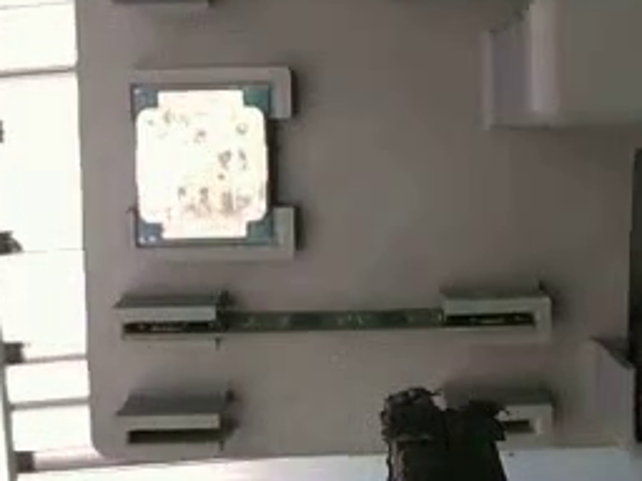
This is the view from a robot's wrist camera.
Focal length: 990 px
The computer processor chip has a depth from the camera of 13.0 inches.
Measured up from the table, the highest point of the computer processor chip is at 0.7 inches.
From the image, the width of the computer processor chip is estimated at 1.7 inches.
